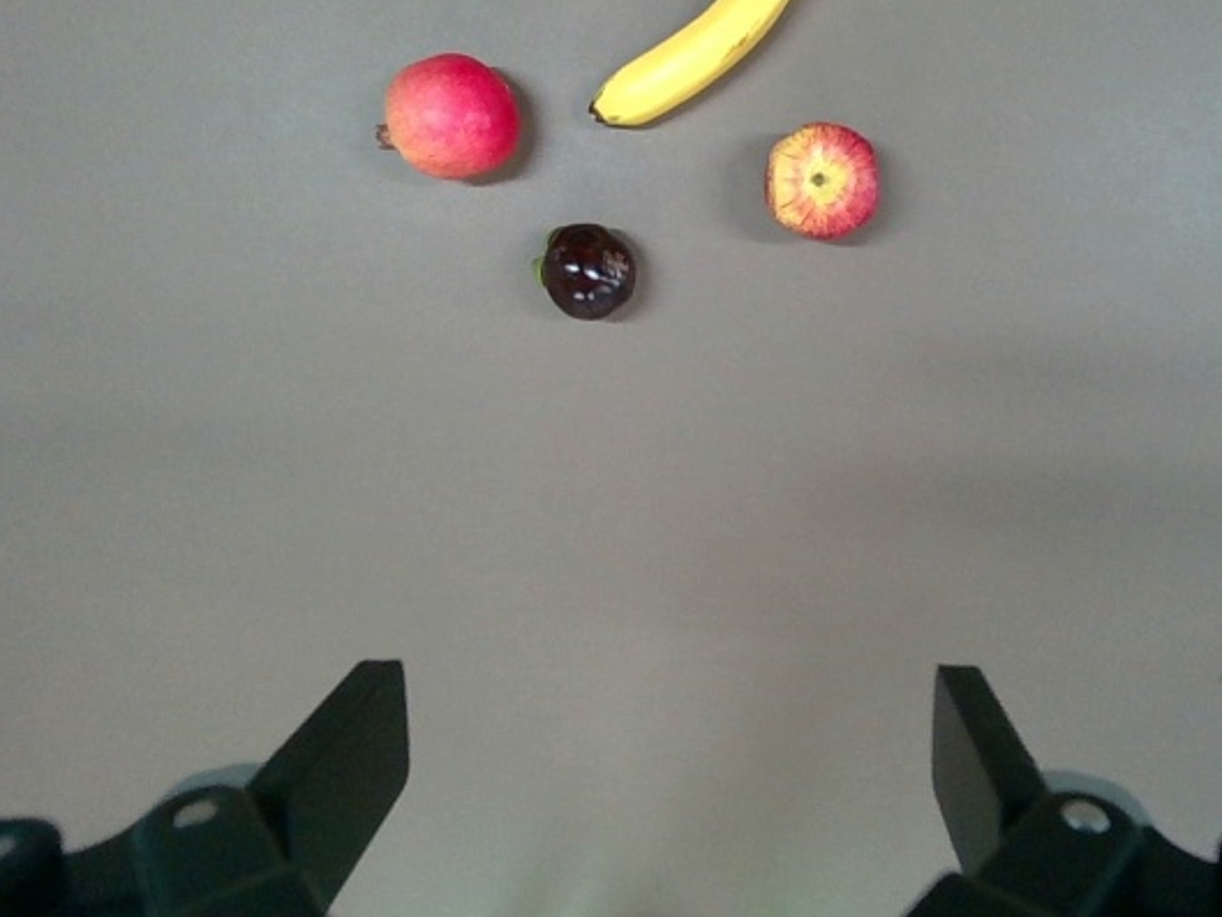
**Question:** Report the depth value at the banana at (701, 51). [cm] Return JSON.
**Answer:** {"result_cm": 54.2}

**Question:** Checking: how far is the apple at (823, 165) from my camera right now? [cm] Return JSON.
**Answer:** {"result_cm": 52.5}

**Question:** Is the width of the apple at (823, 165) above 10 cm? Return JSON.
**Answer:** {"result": false}

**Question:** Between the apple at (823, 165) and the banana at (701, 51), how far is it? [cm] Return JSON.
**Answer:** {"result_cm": 10.4}

